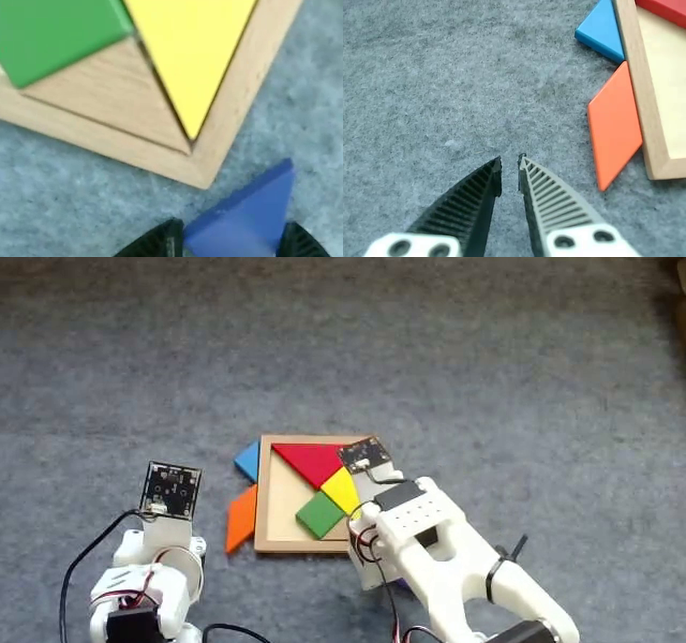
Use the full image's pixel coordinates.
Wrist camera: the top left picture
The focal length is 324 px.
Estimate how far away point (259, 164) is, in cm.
10.7
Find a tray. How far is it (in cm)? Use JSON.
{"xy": [235, 132], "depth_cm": 9.3}
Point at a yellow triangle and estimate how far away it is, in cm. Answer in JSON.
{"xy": [191, 45], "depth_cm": 8.0}
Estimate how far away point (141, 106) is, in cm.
8.9
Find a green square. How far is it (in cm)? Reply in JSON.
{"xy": [47, 27], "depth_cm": 7.8}
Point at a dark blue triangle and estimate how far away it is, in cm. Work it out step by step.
Pixel: (244, 233)
Edges: (195, 219), (280, 239)
Apparent size = √((280 - 195)² + (239 - 219)²) = 87 px
True size ≈ 3.0 cm
Depth = focal length · true size / apparent size = 324 · 3.0 / 87 = 11.2 cm
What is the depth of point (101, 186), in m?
0.111
